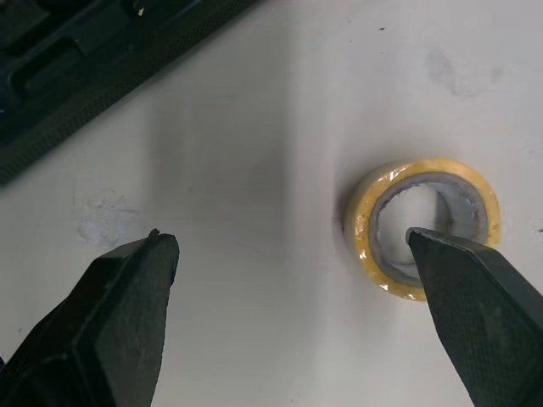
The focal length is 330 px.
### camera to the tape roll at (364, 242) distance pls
In camera coordinates, the tape roll at (364, 242) has a depth of 0.10 m.

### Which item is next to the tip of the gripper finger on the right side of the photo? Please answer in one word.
Tape

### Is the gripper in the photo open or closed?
The gripper is open, with its two fingers spread apart.

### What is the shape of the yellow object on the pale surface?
It is ring-shaped, with a round hole through its centre.

